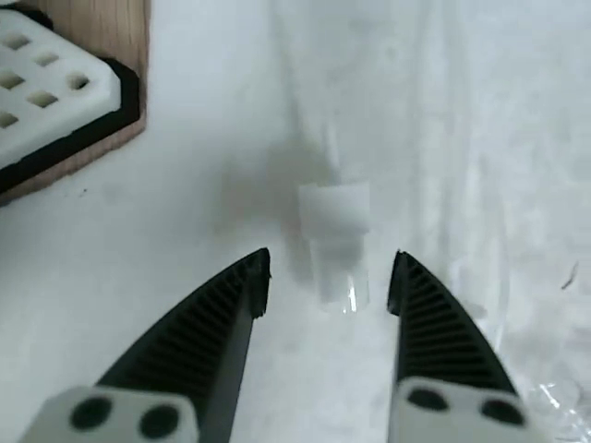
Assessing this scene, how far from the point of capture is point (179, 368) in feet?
0.289

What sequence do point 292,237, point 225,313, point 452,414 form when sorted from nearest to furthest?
point 452,414, point 225,313, point 292,237

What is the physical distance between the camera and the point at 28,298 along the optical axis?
135mm

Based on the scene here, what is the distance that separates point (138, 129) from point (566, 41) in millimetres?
174

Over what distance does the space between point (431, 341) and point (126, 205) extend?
0.106 meters

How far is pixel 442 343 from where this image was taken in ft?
0.306

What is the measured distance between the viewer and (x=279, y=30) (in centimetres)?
15.1

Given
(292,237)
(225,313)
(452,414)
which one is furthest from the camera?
(292,237)

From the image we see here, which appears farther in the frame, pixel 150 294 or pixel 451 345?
pixel 150 294

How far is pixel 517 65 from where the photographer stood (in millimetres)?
168

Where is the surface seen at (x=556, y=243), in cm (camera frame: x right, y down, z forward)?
(10.3, 0.9, 17.2)

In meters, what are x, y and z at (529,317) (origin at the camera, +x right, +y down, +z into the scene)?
(0.092, 0.039, 0.170)

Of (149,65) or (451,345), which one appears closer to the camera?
(451,345)

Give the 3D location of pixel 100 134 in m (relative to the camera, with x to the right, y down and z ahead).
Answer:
(-0.066, -0.028, 0.134)

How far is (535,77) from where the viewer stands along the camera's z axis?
16.9cm

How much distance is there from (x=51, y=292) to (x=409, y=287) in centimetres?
11.4

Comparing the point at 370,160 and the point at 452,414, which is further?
the point at 370,160

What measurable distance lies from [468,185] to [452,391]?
10.4 centimetres

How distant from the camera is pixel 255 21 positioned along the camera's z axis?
149 mm

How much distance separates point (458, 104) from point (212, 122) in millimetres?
94

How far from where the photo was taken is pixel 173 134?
5.68 inches

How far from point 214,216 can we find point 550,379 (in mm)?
152

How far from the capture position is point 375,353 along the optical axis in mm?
157
